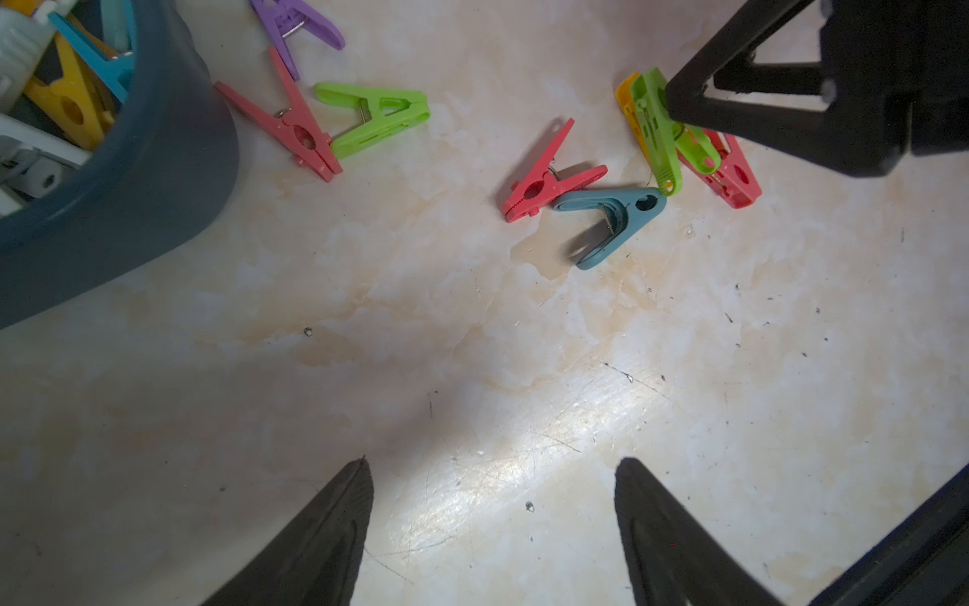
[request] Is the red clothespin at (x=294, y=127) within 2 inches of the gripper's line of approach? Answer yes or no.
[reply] No
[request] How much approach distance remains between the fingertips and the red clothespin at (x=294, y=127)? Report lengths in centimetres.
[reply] 9.3 centimetres ahead.
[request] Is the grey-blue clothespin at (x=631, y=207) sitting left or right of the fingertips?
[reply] That's right.
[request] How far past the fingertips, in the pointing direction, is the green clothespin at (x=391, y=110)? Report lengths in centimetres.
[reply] 11.6 centimetres ahead.
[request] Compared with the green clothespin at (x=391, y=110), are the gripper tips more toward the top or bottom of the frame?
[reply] The gripper tips are closer to the bottom edge than the green clothespin at (x=391, y=110).
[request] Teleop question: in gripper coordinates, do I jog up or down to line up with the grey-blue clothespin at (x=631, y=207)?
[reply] Shift up.
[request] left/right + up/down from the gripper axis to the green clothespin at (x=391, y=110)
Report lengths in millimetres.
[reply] Move 44 millimetres left and 88 millimetres up.
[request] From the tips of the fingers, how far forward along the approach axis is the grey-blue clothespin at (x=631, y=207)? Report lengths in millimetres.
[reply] 102 millimetres forward.
